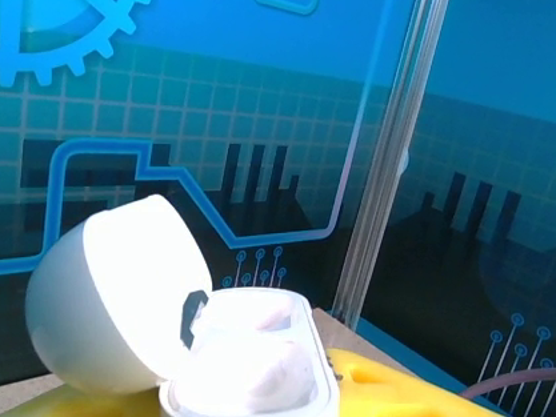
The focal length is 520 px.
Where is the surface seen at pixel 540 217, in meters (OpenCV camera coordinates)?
(0.358, 0.012, 0.732)

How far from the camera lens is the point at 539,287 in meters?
0.739

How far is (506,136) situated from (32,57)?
2.064 feet

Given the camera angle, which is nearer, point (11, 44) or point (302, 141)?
point (11, 44)

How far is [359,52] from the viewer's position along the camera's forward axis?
78.4 cm

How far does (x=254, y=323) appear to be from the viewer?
0.095m

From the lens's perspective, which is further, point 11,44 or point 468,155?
point 468,155

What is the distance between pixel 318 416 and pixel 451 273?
0.825 m

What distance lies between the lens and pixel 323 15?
0.712 m

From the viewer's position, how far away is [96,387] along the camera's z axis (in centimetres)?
6.5

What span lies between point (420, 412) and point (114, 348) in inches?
1.60

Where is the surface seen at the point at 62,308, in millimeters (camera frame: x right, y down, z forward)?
(-26, 12, 62)

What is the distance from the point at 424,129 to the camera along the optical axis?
854 mm

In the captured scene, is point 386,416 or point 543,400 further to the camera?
point 543,400

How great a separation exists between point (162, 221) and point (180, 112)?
1.818 feet

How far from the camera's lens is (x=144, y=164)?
24.11 inches

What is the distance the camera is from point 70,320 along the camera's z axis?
6.1cm

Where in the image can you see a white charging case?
(251, 412)
